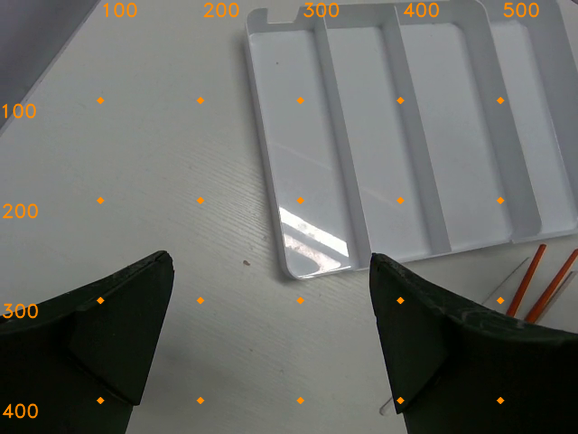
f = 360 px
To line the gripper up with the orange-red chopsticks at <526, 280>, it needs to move 27.0 centimetres right.
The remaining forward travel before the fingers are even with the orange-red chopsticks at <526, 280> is 11.1 centimetres.
